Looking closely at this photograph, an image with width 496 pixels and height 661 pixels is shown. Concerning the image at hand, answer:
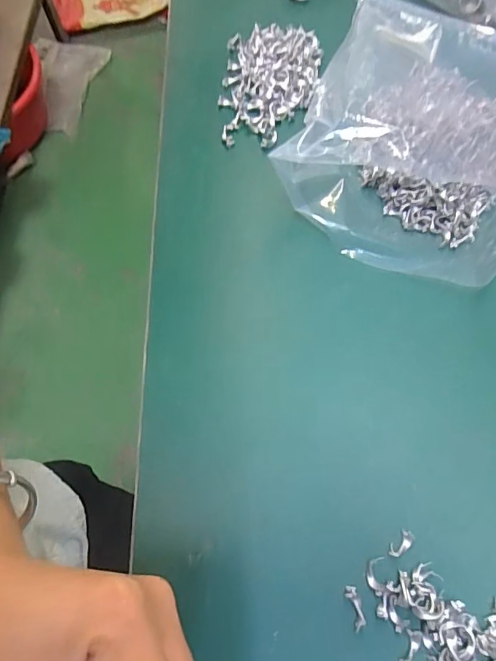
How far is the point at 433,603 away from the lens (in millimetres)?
250

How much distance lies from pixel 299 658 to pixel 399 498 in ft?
0.367

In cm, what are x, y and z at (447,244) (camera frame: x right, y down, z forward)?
(16.2, -6.6, 38.1)

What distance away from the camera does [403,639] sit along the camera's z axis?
24.7cm

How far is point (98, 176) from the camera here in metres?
1.423

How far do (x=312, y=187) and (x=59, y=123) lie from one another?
140.4 centimetres

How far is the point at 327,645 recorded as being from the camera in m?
0.247

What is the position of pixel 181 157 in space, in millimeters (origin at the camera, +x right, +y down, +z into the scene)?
(-56, -147, 437)

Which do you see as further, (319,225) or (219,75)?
(219,75)

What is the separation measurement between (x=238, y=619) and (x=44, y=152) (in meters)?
1.478

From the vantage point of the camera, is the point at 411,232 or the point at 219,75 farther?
the point at 219,75

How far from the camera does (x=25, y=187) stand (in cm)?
140.8

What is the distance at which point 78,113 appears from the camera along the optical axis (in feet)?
5.041

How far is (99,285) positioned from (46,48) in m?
0.870

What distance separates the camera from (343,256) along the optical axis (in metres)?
0.380

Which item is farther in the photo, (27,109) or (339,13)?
(27,109)

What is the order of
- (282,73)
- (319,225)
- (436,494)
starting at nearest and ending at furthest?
(436,494)
(319,225)
(282,73)

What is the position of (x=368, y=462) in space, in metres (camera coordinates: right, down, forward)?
(0.081, 0.090, 0.302)

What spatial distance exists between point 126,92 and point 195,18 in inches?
45.67

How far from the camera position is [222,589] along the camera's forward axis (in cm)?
26.8

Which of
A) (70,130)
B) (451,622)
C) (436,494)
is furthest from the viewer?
(70,130)

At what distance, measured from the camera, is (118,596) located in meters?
0.139

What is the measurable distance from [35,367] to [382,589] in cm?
109.2
